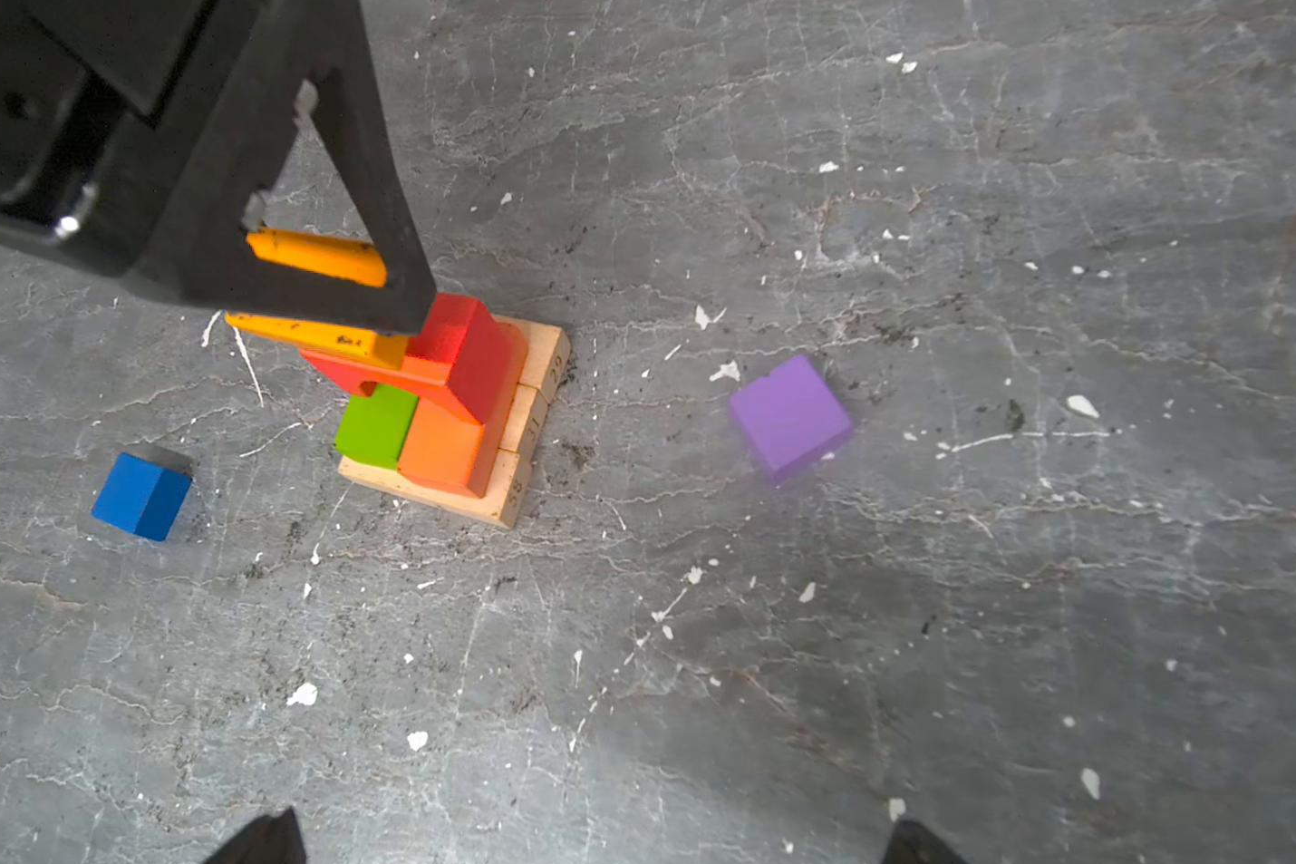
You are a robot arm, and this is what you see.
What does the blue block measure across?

approximately 1.3 inches

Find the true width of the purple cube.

approximately 1.2 inches

